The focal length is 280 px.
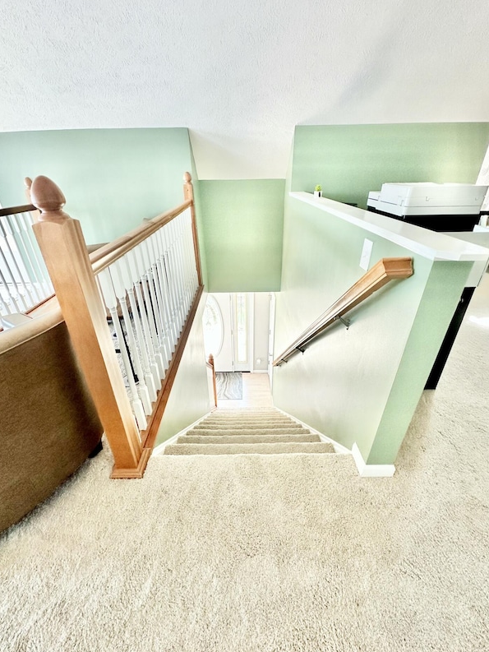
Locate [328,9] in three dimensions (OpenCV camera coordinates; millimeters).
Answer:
(503, -1902, 1622)

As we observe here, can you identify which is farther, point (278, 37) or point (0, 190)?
point (0, 190)

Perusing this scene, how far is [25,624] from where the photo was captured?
0.86 metres

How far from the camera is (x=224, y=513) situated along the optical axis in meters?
1.15

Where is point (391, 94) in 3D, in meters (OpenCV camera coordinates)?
(1.21, -1.91, 2.25)

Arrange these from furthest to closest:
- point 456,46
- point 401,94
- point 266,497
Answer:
point 401,94 > point 456,46 > point 266,497

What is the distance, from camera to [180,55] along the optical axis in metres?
1.91

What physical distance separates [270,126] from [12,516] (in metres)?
3.23

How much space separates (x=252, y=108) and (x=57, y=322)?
248cm

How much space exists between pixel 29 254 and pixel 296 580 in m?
3.32

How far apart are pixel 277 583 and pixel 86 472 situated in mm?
904

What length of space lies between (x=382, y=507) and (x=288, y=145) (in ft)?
10.3

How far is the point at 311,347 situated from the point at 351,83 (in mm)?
2126

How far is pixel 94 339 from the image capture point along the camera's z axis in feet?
3.22

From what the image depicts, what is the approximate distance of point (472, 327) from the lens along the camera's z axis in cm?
233

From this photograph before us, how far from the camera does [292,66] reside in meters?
2.00

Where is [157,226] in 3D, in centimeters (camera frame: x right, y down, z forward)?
(-48, -55, 152)

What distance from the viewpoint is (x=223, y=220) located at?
12.2ft

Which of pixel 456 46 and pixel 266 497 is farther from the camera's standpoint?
pixel 456 46

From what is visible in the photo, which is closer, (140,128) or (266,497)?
(266,497)

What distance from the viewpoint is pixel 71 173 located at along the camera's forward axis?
9.67ft

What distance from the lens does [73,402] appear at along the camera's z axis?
1109mm

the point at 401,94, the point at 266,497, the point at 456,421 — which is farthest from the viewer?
the point at 401,94
